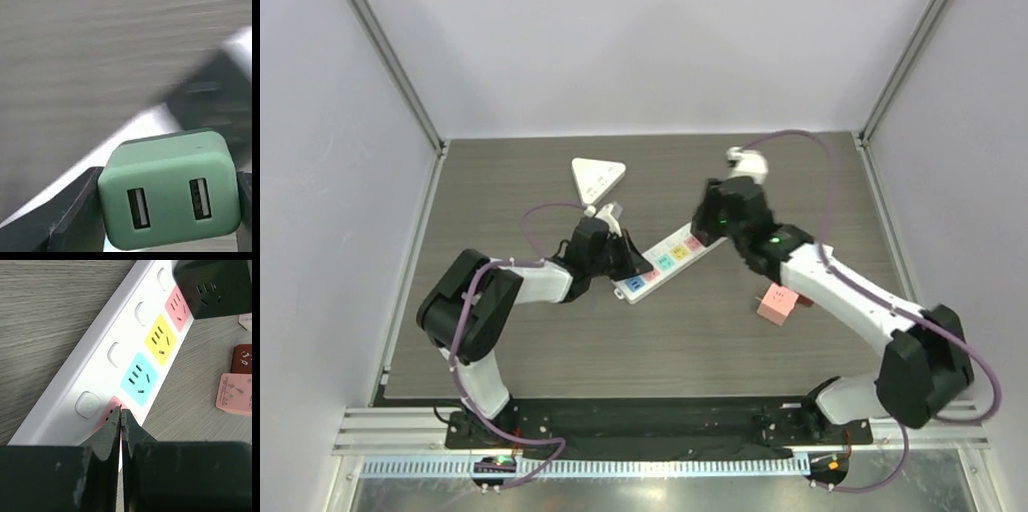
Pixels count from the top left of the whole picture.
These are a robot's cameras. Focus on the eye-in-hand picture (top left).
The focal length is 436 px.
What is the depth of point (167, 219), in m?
0.125
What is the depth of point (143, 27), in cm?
36.2
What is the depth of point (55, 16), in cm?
38.5
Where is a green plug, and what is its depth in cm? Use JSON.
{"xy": [169, 182], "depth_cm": 12.3}
